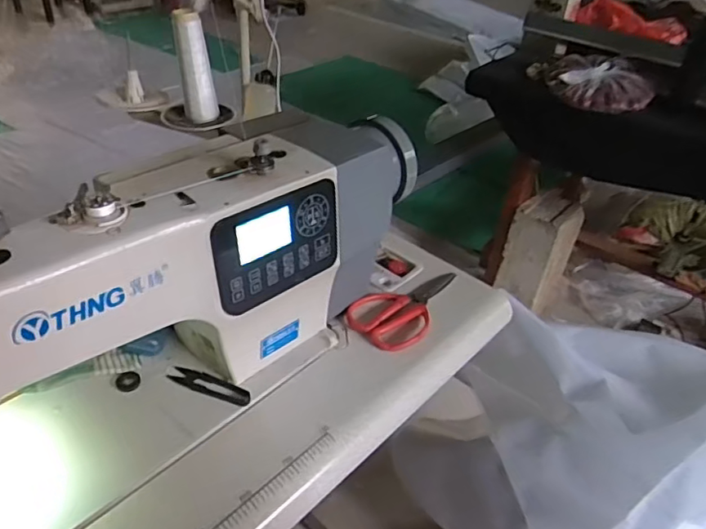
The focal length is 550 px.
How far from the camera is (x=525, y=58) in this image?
155.0cm

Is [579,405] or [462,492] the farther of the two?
[462,492]

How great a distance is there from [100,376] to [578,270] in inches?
72.76

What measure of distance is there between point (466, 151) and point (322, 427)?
150.8cm

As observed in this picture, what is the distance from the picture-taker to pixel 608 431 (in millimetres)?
775

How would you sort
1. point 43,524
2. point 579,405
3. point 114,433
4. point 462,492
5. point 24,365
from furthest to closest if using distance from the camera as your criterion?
point 462,492 > point 579,405 > point 114,433 > point 43,524 > point 24,365

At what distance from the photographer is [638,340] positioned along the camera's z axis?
0.97 meters

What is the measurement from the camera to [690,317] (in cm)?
175.7

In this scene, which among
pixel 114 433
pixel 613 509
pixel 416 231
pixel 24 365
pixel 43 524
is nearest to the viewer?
pixel 24 365

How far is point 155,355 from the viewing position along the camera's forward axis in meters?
0.62

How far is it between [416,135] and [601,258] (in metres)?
1.26

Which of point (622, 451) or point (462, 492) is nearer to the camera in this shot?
point (622, 451)

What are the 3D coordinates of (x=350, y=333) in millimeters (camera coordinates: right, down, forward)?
(-4, 85, 685)

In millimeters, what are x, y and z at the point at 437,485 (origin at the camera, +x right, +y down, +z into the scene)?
(148, 388, 984)

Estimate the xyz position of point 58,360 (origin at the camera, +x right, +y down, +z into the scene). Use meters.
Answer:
(-0.230, 0.075, 0.427)

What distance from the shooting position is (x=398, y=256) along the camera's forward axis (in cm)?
82.7

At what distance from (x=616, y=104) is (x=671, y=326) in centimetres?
88.2

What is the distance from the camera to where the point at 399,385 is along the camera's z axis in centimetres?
63.0

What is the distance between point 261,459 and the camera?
0.54 m

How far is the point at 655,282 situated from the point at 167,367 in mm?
1691

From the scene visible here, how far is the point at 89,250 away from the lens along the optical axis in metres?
0.42

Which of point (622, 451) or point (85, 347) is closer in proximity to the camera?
point (85, 347)

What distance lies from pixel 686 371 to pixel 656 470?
271mm
